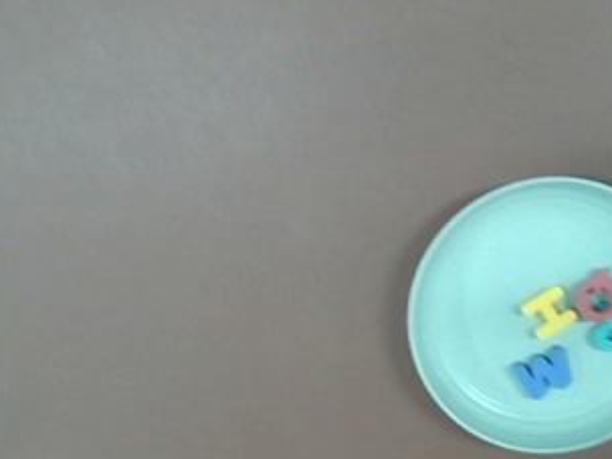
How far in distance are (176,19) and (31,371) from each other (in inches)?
11.17

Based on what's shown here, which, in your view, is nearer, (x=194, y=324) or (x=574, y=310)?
(x=574, y=310)

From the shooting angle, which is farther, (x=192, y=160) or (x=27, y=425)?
(x=27, y=425)

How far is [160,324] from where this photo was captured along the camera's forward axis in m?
0.594

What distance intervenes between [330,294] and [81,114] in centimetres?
21.6

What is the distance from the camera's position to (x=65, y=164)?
0.586m

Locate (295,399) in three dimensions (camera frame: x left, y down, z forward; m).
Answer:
(0.007, 0.129, 0.589)

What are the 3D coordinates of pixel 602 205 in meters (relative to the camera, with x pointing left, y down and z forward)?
(-0.206, -0.017, 0.530)

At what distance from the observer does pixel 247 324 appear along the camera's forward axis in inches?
23.07

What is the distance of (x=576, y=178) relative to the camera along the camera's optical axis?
0.515 m

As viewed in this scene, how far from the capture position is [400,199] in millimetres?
559

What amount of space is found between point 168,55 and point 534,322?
31.9 centimetres

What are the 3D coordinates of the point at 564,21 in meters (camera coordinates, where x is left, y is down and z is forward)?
(-0.175, -0.140, 0.529)

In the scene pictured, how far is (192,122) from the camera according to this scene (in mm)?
571

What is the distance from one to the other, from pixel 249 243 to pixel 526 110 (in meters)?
0.217

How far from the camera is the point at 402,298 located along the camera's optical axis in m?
0.569

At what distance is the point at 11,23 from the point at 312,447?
371 mm

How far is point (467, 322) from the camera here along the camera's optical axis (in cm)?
56.1

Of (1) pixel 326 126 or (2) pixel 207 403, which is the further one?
(2) pixel 207 403

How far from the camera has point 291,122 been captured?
56.2 centimetres

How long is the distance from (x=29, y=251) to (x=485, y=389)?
0.352 metres
